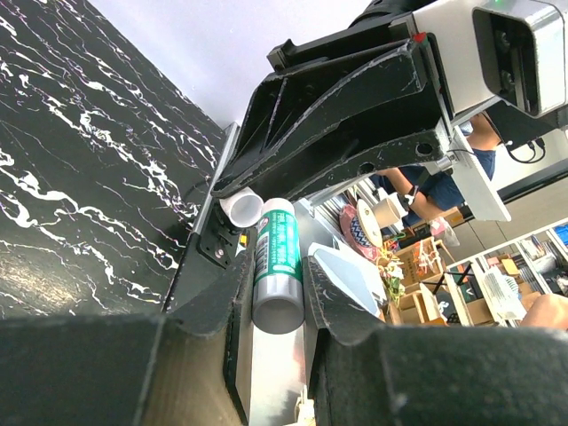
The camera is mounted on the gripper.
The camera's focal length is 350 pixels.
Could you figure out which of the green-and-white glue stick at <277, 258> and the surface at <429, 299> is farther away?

surface at <429, 299>

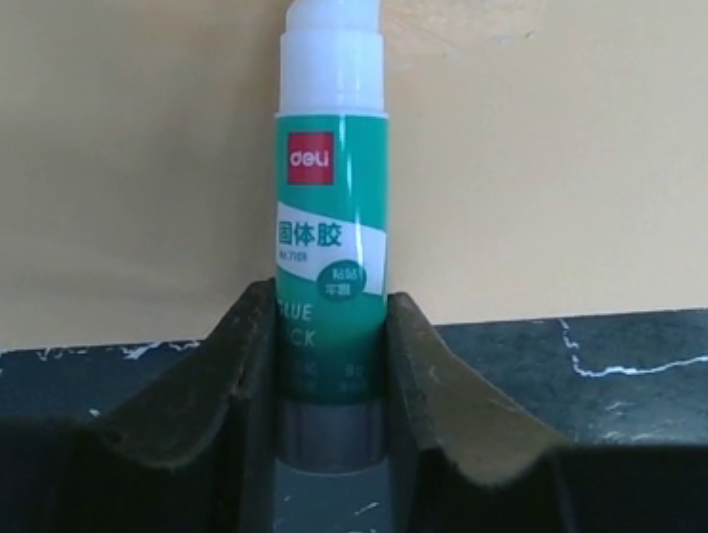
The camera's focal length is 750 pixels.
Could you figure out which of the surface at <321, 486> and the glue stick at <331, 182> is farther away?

surface at <321, 486>

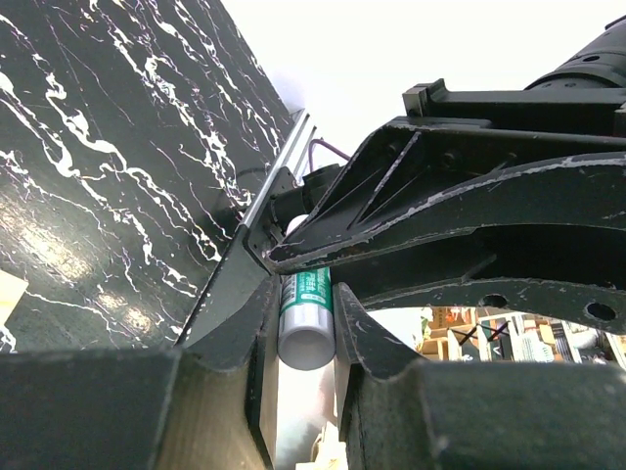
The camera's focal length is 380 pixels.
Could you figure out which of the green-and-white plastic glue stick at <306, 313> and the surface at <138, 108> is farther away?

surface at <138, 108>

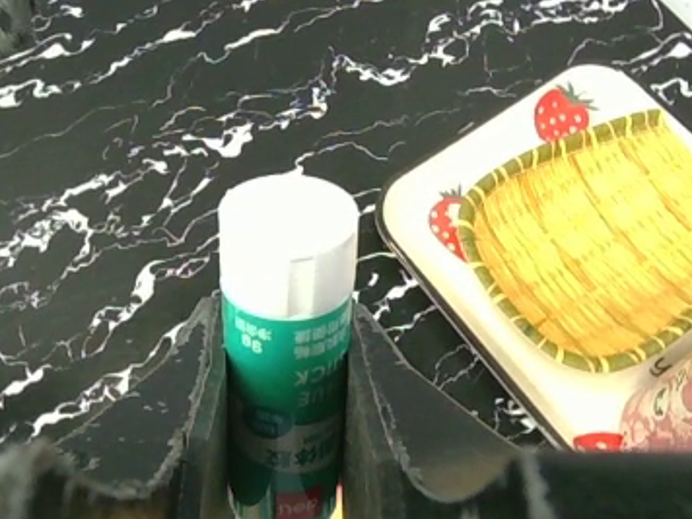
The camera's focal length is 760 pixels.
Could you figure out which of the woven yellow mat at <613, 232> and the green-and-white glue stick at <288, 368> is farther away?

woven yellow mat

